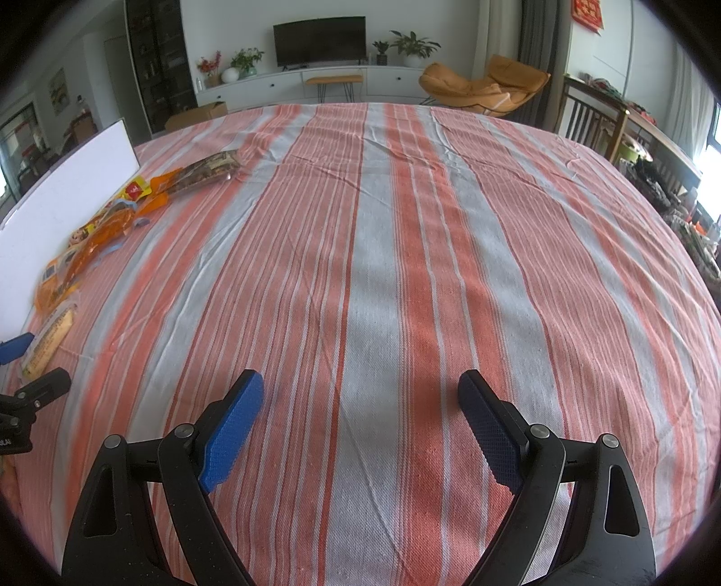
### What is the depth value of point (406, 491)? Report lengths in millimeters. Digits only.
87

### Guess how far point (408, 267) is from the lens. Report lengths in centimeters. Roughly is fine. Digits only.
16

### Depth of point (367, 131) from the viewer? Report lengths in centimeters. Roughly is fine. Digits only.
30

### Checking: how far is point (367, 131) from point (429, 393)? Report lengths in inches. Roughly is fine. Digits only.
12

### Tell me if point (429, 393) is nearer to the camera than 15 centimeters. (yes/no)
Yes

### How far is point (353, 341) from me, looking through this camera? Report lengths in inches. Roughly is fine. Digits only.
5

